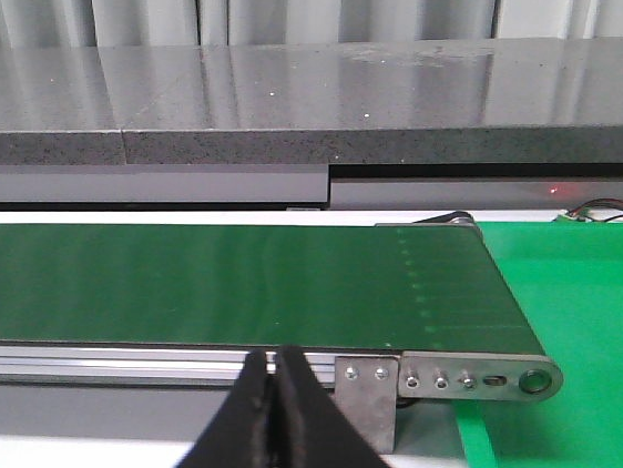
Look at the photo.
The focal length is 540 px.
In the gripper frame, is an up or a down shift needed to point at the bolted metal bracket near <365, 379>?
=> Down.
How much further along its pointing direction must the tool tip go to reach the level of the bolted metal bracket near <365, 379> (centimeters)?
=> 15.0 cm.
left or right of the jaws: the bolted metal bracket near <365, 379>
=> Right.
